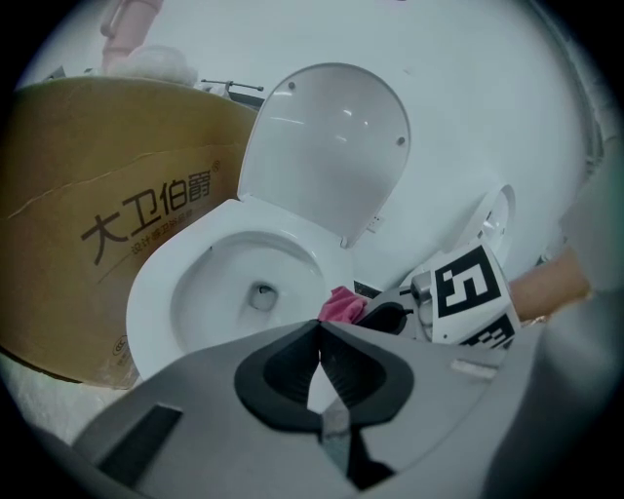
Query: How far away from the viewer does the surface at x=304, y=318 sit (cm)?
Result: 39.1
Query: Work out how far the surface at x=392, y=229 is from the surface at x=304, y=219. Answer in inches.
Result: 19.4
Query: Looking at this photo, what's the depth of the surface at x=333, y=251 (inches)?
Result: 14.5
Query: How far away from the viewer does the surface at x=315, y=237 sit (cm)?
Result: 37.6
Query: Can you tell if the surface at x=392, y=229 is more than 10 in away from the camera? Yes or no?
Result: yes
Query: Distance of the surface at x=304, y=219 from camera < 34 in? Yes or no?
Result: yes
